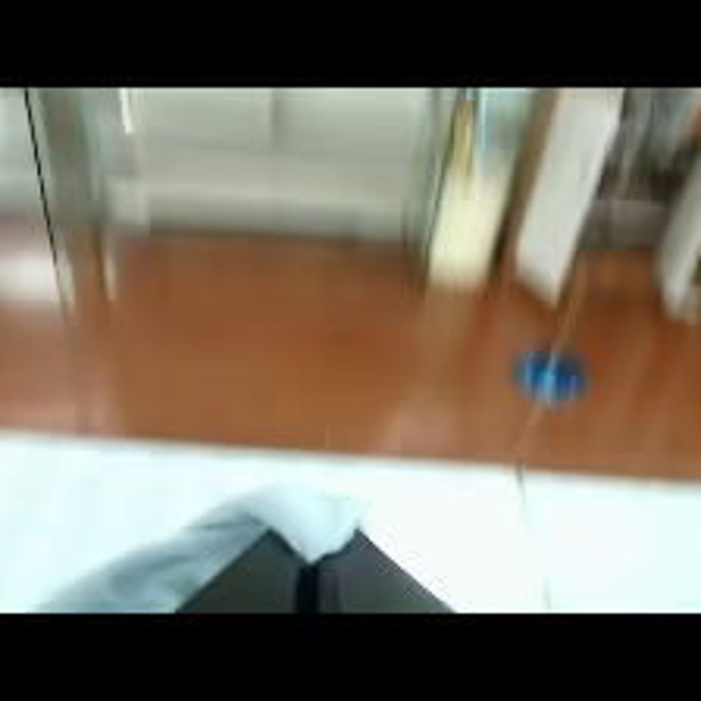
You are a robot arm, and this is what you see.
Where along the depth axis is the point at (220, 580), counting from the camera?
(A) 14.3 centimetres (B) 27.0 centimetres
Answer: (A)
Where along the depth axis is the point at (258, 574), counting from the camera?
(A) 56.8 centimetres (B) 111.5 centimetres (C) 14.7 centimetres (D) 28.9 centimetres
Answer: (C)
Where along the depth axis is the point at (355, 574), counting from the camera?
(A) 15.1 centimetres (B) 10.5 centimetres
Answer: (A)
